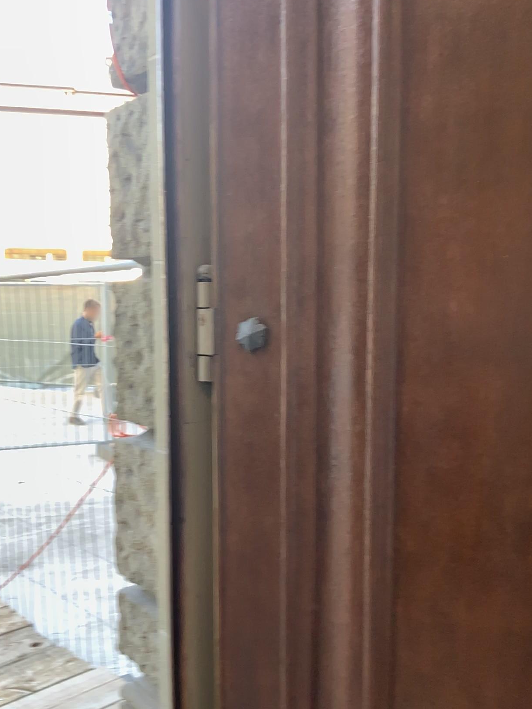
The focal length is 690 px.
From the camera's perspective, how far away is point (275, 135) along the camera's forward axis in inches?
49.1

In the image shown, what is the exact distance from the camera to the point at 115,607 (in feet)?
7.26

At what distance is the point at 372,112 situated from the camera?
1156mm

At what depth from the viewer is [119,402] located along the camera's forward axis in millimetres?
2151

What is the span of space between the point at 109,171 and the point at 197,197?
2.73 feet

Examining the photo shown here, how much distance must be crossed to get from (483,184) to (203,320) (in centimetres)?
57

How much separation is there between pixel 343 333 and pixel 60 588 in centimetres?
370

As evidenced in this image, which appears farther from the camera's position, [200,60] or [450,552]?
[200,60]

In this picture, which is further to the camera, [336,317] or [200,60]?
[200,60]

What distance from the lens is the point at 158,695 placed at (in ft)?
5.84

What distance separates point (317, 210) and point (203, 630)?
0.87 meters

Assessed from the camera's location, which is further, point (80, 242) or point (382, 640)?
point (80, 242)

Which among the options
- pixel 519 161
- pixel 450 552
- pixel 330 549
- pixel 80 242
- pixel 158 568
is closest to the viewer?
pixel 519 161

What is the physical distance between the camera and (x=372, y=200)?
3.83 ft

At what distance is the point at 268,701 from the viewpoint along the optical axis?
1344 mm

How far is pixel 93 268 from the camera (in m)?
2.88

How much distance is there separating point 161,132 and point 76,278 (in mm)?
1622

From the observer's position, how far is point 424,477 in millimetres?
1196

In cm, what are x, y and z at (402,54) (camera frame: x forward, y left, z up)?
(115, -22, 49)

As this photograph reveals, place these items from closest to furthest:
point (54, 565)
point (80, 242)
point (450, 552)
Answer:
point (450, 552) → point (80, 242) → point (54, 565)

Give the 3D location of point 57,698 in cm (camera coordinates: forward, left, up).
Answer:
(266, 81, -133)

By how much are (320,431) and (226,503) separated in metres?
0.24

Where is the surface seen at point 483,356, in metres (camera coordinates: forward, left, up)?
(1.14, -0.36, 0.00)
